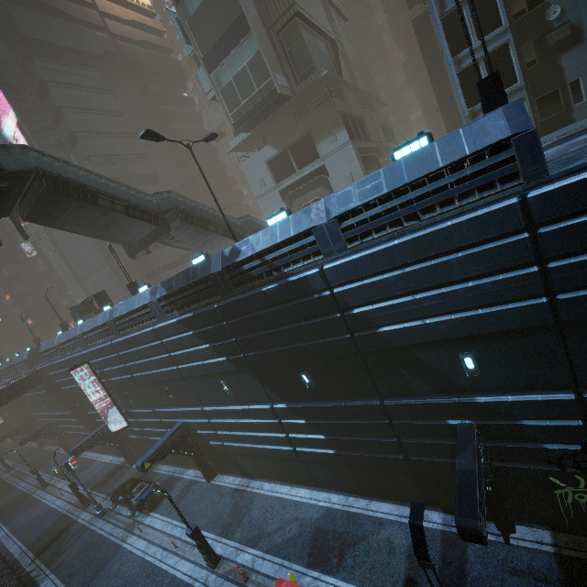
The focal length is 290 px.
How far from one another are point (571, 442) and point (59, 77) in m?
54.8

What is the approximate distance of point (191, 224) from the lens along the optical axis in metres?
20.5

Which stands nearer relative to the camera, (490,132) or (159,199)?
(490,132)

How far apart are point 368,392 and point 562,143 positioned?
481 inches

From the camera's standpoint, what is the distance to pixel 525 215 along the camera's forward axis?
7.36 m

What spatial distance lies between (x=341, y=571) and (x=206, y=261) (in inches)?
585

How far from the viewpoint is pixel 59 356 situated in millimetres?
28422

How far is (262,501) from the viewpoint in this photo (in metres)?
17.5

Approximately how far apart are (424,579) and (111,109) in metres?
54.6

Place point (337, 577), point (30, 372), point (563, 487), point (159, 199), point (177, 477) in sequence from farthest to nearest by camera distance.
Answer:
point (30, 372), point (177, 477), point (159, 199), point (337, 577), point (563, 487)

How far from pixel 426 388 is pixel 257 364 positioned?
7.60 meters

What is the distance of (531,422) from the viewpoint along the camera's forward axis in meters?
9.34

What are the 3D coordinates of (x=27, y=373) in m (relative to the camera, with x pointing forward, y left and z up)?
(31.20, 28.23, -8.53)

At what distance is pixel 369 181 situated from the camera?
955 cm

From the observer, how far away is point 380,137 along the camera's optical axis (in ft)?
120

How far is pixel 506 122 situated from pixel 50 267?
2510 inches

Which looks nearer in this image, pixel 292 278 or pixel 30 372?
pixel 292 278

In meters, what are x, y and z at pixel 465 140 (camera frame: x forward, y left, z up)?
(7.89, -4.63, 4.11)

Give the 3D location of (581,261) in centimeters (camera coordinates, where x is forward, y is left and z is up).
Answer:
(716, -704, 77)

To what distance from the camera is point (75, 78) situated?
121ft

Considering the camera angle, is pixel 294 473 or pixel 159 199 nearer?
pixel 294 473

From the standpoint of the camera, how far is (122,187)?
1688cm

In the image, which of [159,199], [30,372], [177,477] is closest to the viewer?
[159,199]
